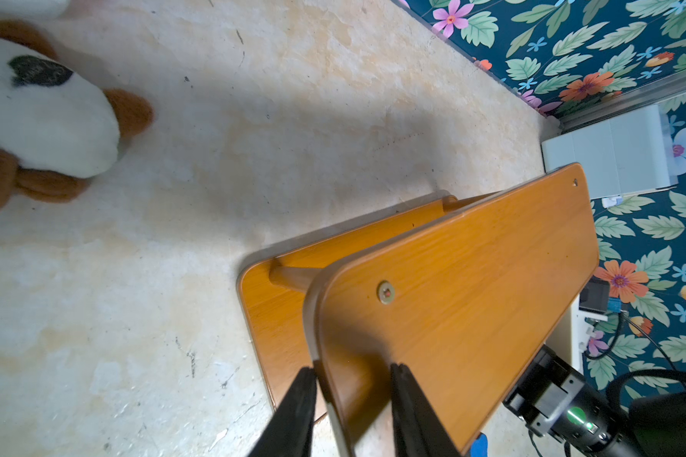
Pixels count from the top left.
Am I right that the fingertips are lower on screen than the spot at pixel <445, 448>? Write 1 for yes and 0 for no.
0.
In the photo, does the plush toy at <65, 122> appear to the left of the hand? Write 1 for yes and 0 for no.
1
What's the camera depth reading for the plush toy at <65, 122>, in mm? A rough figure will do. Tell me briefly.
The plush toy at <65, 122> sits 134 millimeters from the camera.
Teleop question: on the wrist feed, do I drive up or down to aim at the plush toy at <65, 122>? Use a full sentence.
Aiming the end effector at the plush toy at <65, 122> requires, in the camera image, a move up.
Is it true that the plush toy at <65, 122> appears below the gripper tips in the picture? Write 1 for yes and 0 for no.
0.
